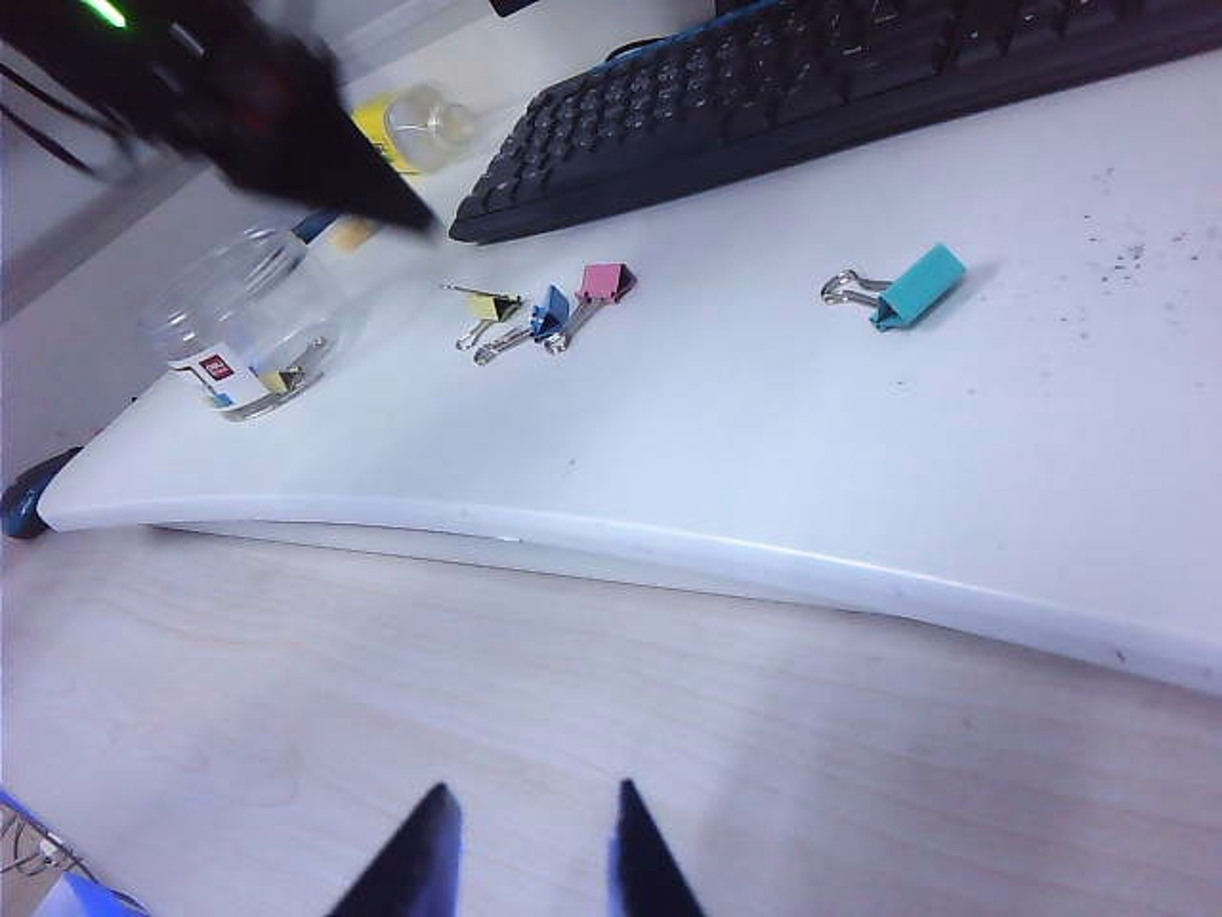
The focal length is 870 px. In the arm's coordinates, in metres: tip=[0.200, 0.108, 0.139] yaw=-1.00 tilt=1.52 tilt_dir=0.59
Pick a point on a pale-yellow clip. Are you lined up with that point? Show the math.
Pale-yellow clip: pixel (493, 304)
Where the gripper would land, going straight down: below the picture
Gap right in the picture ≈ -0.093 m
Gap up in the picture ≈ 0.325 m
Picture right, in the arm's axes = (cos(yaw), sin(yaw)) = (cos(-1.00), sin(-1.00)) = (0.540, -0.841)
Picture up, in the arm's axes = (-sin(yaw), cos(yaw)) = (0.841, 0.540)
Move = gap right × picture right + gap up × picture up = -0.093 × (0.540, -0.841) + 0.325 × (0.841, 0.540) = (0.223, 0.254) m
Target = tip + move = (0.200, 0.108) + (0.223, 0.254) = (0.423, 0.362) m
Length of the move = √(0.223² + 0.254²) = 0.338 m
Lined up (within 0.02 m)? 0.338 ≥ 0.02, so no
